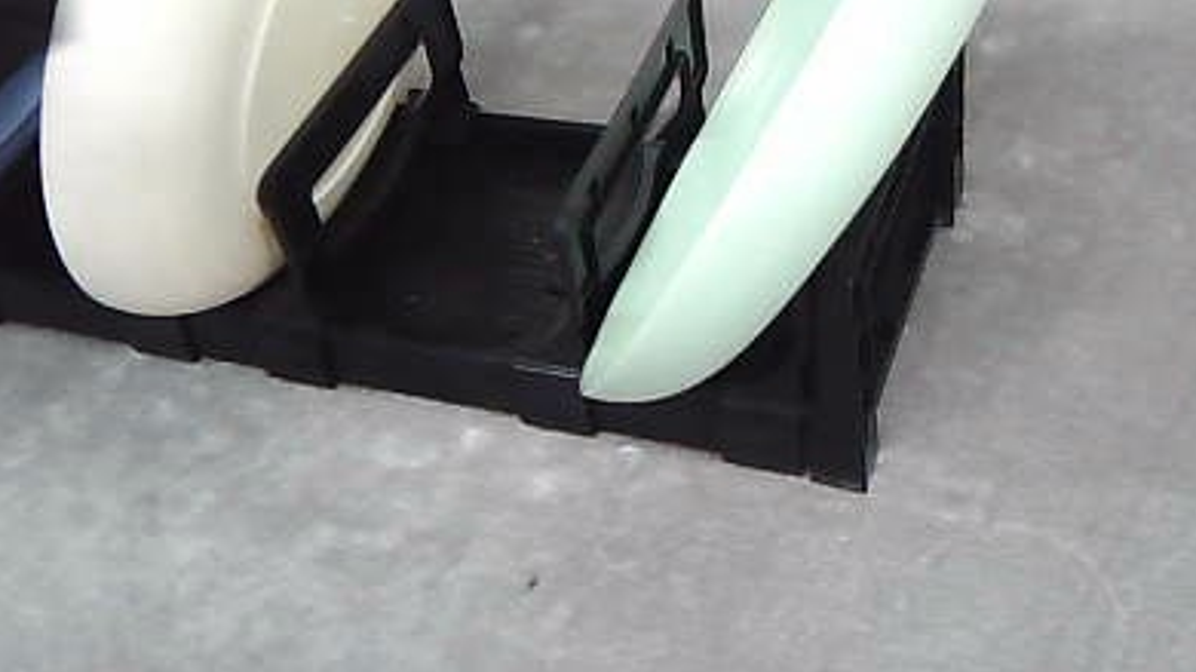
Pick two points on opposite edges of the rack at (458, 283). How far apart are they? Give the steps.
Real span ≈ 11.7 cm
Edge pixels: (326, 386), (398, 0)
Span in pixels = √((398 − 326)² + (386 − 0)²) = 393 px
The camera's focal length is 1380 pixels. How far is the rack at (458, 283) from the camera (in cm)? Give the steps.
Distance from the camera = focal length × real span / span in pixels = 1380 × 11.7 / 393 = 41.1 cm
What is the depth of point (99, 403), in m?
0.432
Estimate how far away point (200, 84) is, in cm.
32.0
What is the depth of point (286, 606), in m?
0.372
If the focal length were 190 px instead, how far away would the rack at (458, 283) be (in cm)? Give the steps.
Distance from the camera = focal length × real span / span in pixels = 190 × 11.7 / 393 = 5.7 cm
